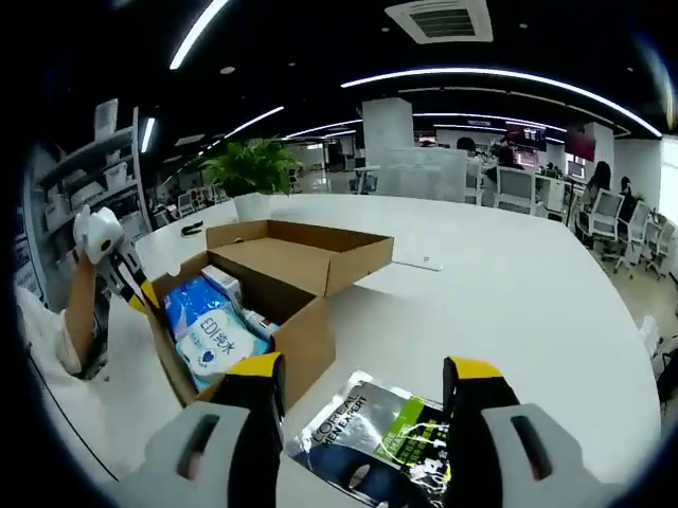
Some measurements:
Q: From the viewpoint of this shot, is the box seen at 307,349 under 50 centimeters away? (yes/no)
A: Yes
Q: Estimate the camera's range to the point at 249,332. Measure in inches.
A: Relative to the camera, the point at 249,332 sits at a depth of 7.7 inches.
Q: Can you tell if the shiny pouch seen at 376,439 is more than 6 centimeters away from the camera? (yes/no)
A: Yes
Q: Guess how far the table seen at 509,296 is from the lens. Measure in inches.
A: The depth of the table seen at 509,296 is 11.8 inches.
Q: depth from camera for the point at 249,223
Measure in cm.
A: The distance from the camera to the point at 249,223 is 42.6 centimeters.
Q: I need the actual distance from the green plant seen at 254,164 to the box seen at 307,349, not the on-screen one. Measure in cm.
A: As the crow flies, the green plant seen at 254,164 to the box seen at 307,349 is 71.2 centimeters.
